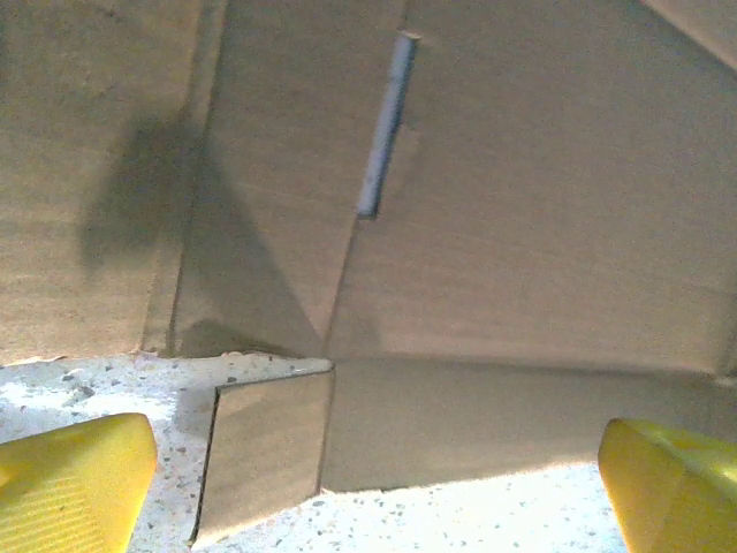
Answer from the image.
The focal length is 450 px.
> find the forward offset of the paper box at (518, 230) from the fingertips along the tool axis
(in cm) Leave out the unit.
10.0
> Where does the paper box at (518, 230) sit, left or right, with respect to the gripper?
right
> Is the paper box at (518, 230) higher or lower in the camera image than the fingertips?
higher
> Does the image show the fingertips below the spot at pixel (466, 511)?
no
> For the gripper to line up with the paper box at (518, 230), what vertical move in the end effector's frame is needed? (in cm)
0.8 up
